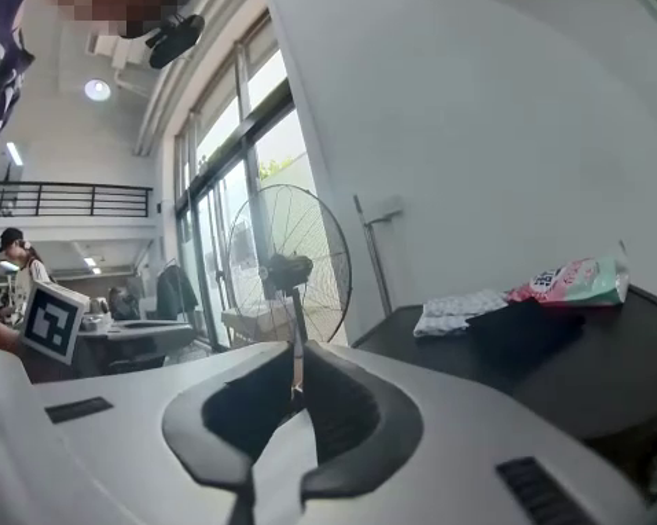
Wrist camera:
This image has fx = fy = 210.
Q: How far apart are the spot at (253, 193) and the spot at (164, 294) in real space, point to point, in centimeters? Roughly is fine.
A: 238 cm
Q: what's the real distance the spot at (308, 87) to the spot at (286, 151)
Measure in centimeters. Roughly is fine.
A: 70 cm
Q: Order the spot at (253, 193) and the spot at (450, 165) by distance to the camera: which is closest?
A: The spot at (450, 165)
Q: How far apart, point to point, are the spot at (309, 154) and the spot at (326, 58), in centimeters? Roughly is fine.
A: 70 cm
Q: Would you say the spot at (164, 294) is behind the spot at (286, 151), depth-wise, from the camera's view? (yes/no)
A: Yes
